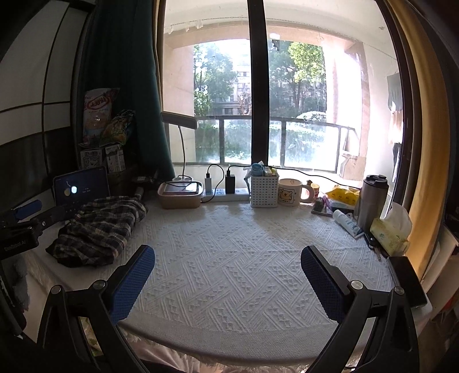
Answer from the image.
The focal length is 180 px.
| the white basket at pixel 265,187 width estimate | 0.096 meters |
